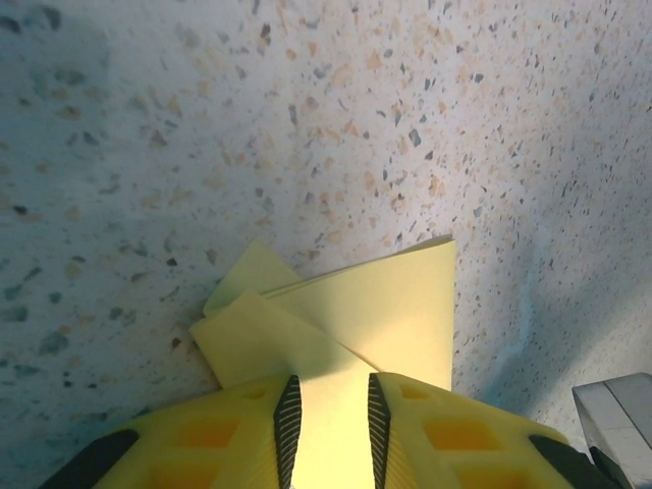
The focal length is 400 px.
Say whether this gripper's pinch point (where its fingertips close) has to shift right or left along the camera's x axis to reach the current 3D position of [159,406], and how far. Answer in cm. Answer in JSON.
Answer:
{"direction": "left", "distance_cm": 3.3}

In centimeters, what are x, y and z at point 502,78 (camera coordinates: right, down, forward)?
(5.1, -4.7, 11.3)

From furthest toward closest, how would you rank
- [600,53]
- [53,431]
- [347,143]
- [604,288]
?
[604,288] > [600,53] > [347,143] > [53,431]

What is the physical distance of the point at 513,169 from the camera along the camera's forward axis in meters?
0.130

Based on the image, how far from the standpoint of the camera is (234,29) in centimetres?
6.4

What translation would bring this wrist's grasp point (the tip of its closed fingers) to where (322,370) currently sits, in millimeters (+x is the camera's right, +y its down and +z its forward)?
(-2, -3, 5)

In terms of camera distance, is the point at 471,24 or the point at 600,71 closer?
the point at 471,24

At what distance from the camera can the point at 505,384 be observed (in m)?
0.178

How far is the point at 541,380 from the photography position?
20.7 cm

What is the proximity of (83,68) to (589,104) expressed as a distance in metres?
0.171

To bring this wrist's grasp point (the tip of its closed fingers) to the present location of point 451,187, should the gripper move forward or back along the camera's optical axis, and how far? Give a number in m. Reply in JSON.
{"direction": "forward", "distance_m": 0.019}

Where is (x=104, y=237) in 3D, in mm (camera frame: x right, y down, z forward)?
(-34, -1, 60)

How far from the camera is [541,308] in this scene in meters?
0.179

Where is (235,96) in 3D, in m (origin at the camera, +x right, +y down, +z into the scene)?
(-0.015, -0.025, 0.067)

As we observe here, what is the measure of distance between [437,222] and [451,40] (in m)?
0.046

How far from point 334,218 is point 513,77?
0.245 feet

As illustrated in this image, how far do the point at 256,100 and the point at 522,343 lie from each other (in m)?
0.162

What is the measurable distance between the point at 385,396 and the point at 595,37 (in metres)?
0.149

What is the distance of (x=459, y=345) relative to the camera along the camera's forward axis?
14.0 cm

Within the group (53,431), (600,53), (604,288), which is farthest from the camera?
(604,288)

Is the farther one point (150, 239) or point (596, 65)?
point (596, 65)

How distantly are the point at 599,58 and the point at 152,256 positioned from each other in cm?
17.1

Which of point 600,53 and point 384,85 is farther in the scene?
point 600,53

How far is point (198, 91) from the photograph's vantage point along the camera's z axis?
6.3 cm

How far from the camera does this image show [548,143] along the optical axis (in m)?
0.140

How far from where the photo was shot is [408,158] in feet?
0.319

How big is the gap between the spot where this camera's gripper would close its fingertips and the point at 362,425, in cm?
3.0
